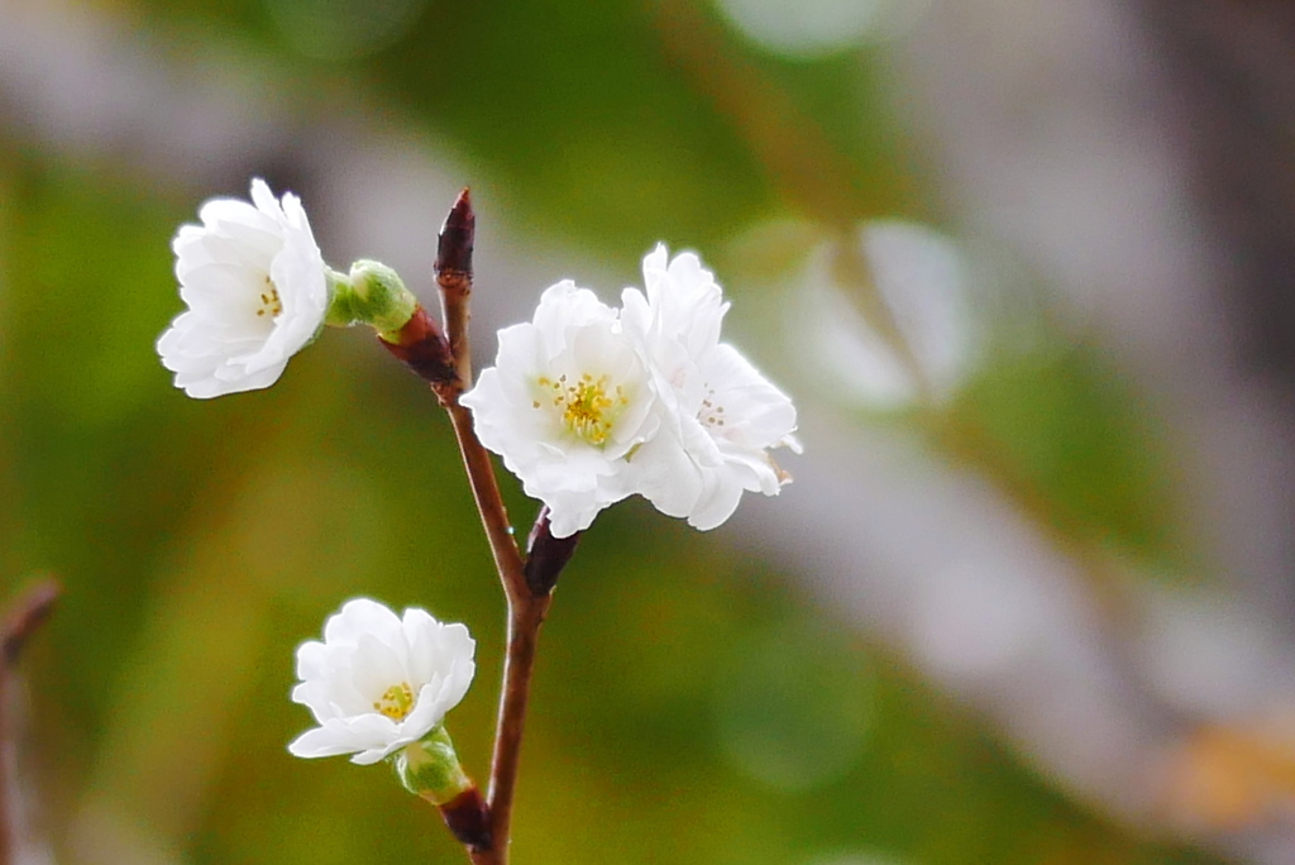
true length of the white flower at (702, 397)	30mm.
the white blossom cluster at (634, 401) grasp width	34mm.
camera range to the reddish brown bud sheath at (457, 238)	166mm.
